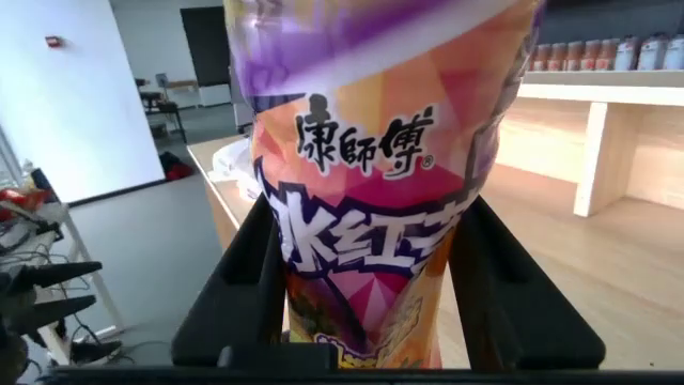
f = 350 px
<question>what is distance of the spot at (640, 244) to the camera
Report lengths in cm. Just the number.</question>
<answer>41.1</answer>
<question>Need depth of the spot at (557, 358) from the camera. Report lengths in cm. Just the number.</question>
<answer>6.4</answer>
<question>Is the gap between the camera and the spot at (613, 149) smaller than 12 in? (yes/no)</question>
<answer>no</answer>
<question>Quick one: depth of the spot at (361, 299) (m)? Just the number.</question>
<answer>0.091</answer>
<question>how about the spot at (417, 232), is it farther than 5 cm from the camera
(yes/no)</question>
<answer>yes</answer>
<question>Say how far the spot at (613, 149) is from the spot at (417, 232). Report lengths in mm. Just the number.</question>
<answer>523</answer>
